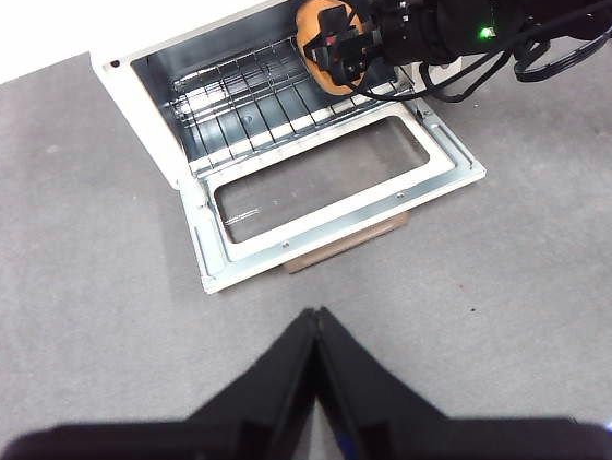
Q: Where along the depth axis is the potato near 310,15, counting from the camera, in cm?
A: 49.3 cm
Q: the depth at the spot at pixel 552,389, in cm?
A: 39.7 cm
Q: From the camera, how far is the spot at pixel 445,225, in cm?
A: 50.1 cm
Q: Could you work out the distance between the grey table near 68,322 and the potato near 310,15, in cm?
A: 40.6 cm
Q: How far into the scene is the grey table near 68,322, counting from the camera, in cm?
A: 53.4 cm
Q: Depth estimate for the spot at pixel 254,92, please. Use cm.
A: 61.5 cm
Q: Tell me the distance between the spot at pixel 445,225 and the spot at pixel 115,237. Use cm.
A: 37.6 cm
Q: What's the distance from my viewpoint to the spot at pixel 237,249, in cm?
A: 48.1 cm
